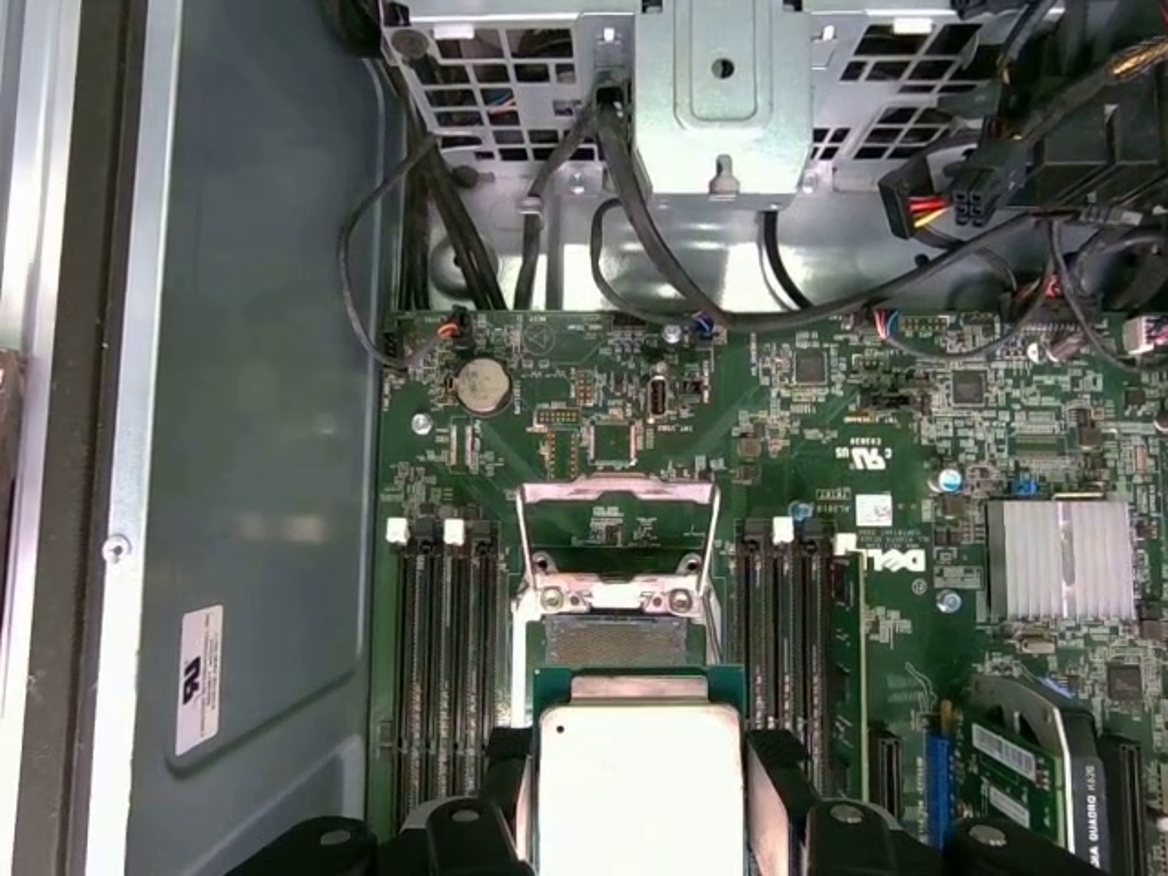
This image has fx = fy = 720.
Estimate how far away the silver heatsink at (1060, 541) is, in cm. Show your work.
Real span ≈ 4.1 cm
Edges: (1060, 500), (1060, 617)
Apparent span = 617 - 500 = 117 px
Distance = focal length * real span / apparent span = 720 * 4.1 / 117 = 25.2 cm
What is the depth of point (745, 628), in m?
0.26
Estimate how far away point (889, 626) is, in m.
0.26
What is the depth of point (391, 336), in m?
0.28
